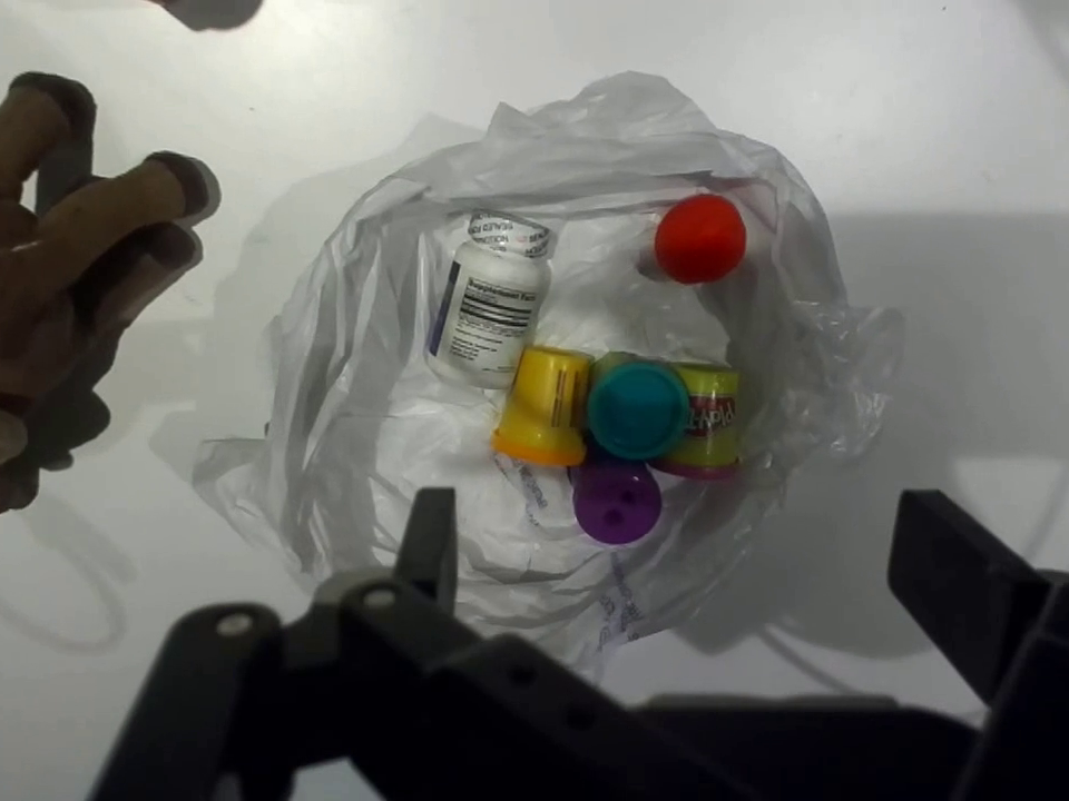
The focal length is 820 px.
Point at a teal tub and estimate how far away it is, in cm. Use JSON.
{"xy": [638, 409], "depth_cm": 41.1}
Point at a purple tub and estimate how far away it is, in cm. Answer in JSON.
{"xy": [618, 504], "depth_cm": 42.0}
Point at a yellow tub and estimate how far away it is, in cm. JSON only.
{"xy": [547, 407], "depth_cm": 41.7}
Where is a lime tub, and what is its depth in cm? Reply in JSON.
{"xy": [713, 422], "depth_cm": 42.6}
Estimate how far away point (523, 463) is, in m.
0.461
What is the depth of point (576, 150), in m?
0.353
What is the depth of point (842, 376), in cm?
40.4
